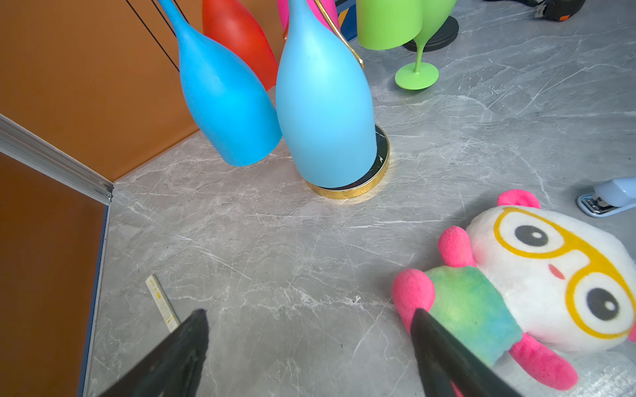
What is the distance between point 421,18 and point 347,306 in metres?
0.347

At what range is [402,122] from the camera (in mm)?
401

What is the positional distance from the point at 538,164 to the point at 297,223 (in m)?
0.344

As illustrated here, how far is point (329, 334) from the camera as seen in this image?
10.66 inches

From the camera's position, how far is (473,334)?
0.190 m

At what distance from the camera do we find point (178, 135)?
1.972ft

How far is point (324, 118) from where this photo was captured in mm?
151

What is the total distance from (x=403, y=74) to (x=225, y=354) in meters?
0.521

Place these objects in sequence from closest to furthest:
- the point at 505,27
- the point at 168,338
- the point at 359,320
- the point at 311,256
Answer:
the point at 168,338, the point at 359,320, the point at 311,256, the point at 505,27

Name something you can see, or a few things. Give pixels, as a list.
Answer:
- green wine glass [416, 73]

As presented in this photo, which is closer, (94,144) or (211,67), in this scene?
(211,67)

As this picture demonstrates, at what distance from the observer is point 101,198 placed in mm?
581

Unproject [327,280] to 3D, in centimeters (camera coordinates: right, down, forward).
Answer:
(2.3, 11.0, 30.3)

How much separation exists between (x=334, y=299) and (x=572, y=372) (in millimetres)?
206

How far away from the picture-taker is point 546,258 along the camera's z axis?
0.610 ft

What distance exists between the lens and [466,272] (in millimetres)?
213

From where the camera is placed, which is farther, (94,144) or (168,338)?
(94,144)

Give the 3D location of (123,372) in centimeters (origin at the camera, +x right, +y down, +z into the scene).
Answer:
(-26.8, 24.0, 32.0)
